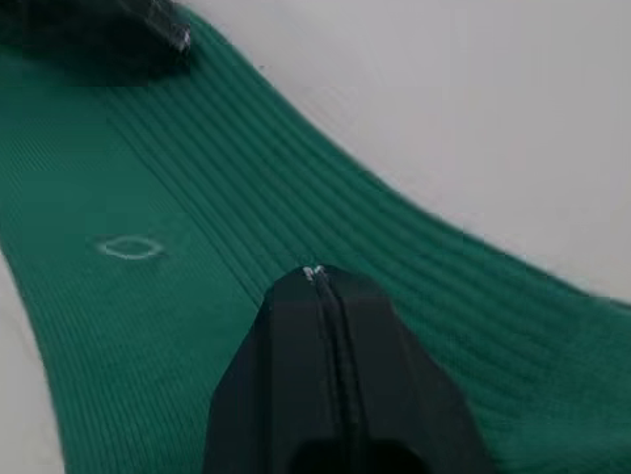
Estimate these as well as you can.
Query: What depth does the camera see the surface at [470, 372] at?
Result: 8 centimeters from the camera.
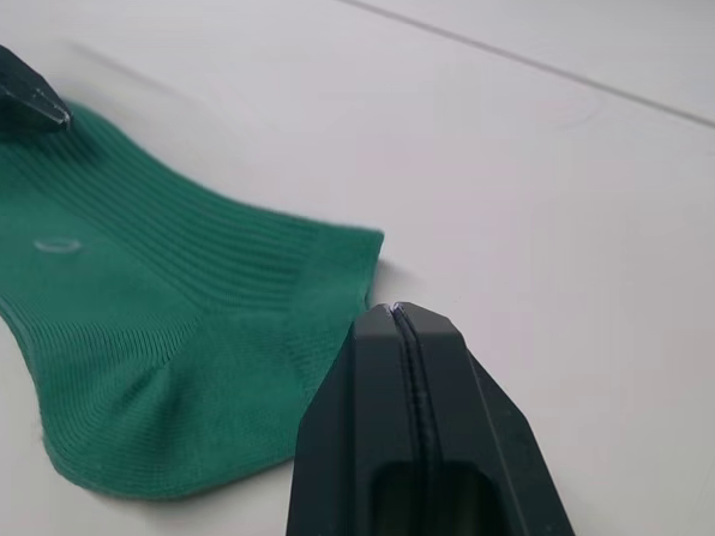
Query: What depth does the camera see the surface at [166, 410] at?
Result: 11 centimeters from the camera.
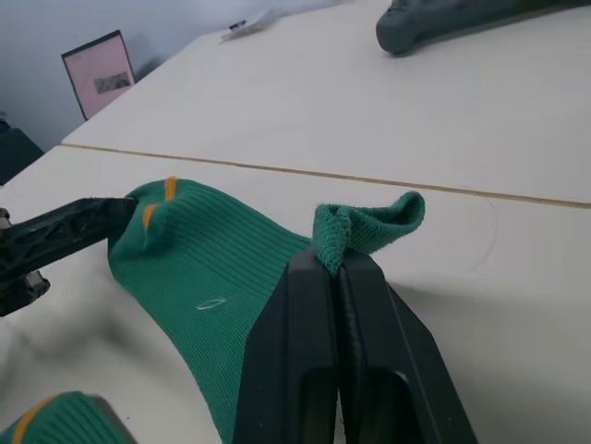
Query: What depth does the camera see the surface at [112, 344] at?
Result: 22 centimeters from the camera.
